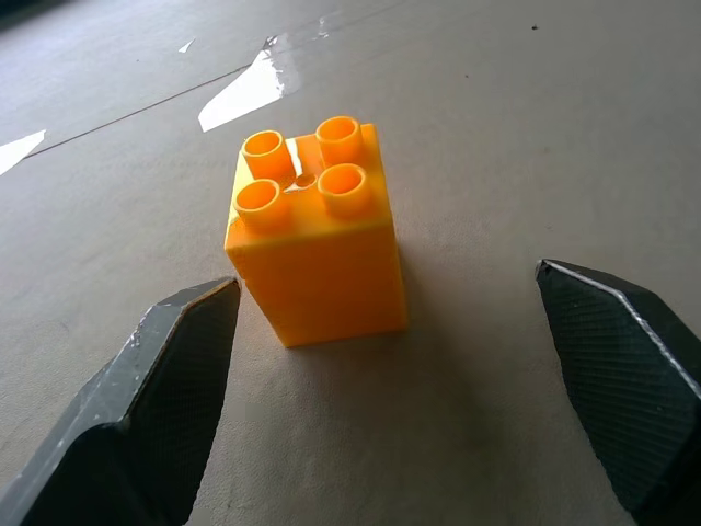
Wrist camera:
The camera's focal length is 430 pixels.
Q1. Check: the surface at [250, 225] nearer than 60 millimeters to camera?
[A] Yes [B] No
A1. B

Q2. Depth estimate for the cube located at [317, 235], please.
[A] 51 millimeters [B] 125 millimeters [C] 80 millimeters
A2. C

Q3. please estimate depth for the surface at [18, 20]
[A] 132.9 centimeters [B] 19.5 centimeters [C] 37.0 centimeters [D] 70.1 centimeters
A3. C

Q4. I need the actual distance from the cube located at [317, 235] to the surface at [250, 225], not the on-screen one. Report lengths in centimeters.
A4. 1.2 centimeters

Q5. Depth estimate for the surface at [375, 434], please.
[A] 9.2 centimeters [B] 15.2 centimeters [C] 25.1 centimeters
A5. A

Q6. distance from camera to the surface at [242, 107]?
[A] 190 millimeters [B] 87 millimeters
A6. A

